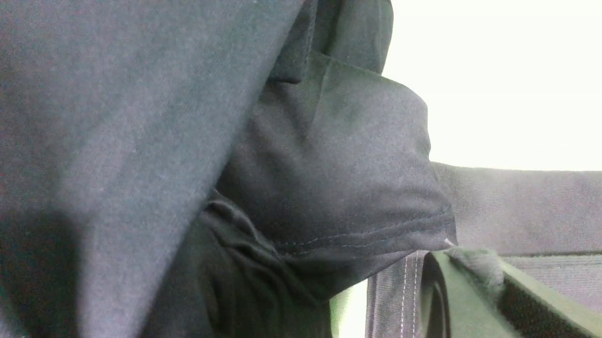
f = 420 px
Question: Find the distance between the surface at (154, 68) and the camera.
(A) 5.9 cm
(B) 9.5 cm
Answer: B

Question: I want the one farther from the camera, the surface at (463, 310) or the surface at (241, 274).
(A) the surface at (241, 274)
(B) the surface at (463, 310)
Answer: A

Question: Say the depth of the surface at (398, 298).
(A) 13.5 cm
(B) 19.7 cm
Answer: B

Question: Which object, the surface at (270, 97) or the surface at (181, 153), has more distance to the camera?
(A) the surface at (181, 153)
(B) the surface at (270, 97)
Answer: B

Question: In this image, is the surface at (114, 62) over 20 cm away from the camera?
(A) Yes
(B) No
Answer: B

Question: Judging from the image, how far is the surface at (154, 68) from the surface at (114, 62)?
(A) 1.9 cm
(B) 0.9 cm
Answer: B

